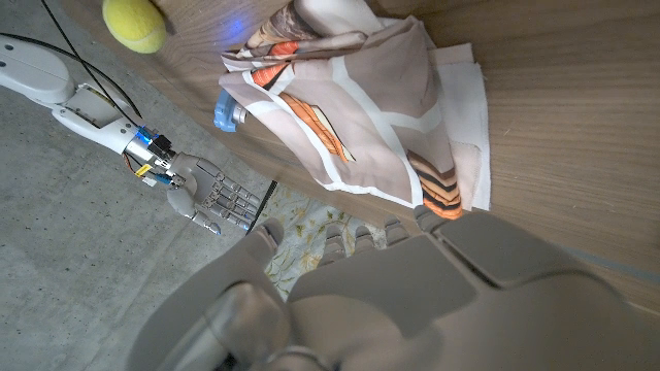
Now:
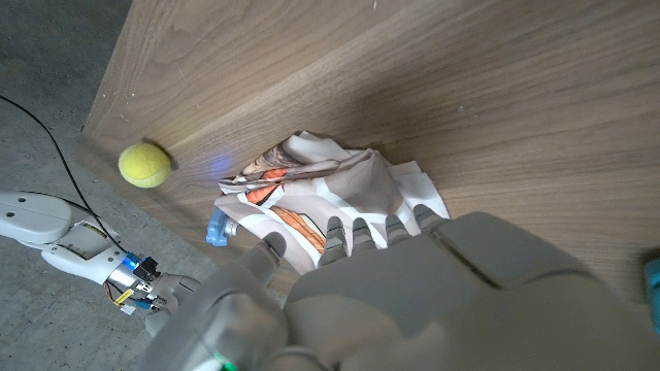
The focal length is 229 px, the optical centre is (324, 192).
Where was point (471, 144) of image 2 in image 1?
[564, 22]
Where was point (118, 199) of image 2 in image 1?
[123, 68]
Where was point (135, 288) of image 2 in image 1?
[153, 163]
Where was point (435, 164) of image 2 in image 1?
[495, 52]
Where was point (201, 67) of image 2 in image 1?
out of view
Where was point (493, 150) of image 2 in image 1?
[593, 36]
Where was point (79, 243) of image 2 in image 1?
[87, 109]
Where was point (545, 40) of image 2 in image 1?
out of view
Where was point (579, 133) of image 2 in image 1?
out of view
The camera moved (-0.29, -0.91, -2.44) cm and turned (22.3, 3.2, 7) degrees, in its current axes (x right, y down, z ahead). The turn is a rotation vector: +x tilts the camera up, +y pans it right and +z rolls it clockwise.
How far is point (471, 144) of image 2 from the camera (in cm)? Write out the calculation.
Match in image 1: (564, 22)
Lens distortion: small, but non-square pixels can throw off triangulation
Depth by eye ≈ 17.7 cm
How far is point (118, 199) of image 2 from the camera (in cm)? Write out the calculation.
Match in image 1: (123, 68)
Lens distortion: small, but non-square pixels can throw off triangulation
Depth by eye ≈ 103.1 cm
